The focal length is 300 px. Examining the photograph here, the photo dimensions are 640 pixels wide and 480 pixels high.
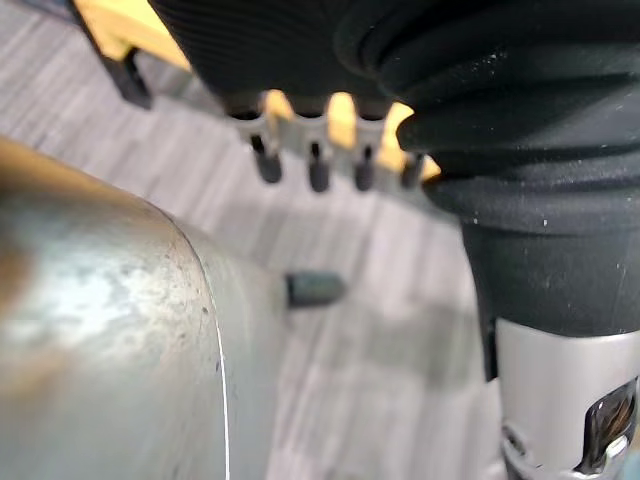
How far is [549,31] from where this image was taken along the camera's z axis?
0.04 metres

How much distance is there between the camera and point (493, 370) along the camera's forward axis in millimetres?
80

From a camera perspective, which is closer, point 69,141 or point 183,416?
point 183,416

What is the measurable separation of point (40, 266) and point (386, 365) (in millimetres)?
534

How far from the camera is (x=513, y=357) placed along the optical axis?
0.235 ft

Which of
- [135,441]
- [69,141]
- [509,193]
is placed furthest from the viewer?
[69,141]

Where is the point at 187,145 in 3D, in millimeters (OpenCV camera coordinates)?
(-255, -185, 549)

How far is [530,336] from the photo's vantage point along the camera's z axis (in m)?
0.07

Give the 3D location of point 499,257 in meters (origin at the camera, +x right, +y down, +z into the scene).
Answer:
(0.035, 0.002, 0.063)

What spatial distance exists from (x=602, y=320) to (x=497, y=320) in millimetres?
19

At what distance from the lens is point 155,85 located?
0.56 metres

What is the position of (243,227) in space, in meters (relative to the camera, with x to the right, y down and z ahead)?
(-0.151, -0.036, 0.535)

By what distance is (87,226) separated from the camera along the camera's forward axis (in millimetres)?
82

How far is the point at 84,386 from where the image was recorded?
0.07m

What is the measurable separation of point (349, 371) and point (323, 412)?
0.07 meters

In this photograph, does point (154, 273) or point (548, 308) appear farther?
point (154, 273)

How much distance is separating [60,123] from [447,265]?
2.438ft

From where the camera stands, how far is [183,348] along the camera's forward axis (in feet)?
0.32

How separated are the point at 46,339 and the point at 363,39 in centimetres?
9.2

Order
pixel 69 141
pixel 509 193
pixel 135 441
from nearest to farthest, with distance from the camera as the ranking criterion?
pixel 509 193, pixel 135 441, pixel 69 141

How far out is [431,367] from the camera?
554mm

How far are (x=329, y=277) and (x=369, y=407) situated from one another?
228 mm

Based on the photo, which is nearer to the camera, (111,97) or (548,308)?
(548,308)
